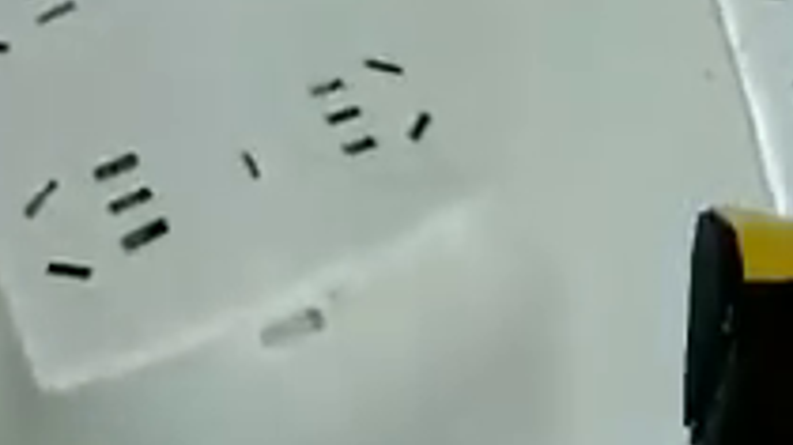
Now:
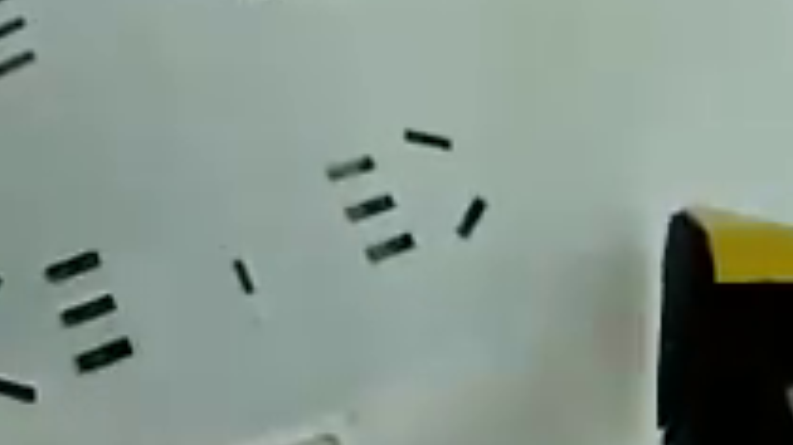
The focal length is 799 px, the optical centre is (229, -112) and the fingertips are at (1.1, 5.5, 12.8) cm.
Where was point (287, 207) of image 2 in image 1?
[277, 115]
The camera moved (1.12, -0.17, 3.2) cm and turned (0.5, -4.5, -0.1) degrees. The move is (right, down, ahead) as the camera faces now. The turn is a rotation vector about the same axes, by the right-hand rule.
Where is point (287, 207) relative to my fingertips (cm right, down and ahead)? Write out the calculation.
Match in image 1: (277, 115)
Lens distortion: too large to triangulate
Depth by eye ≈ 9.8 cm
Right of the camera ≈ 0.7 cm
Down from the camera ≈ 4.2 cm
From the fingertips = (right, down, depth) − fingertips = (0.7, 4.2, 9.8) − (1.1, 5.5, 12.8) = (-0.4, -1.3, -3.0) cm
If I closed now, would that point be between the fingertips? maybe
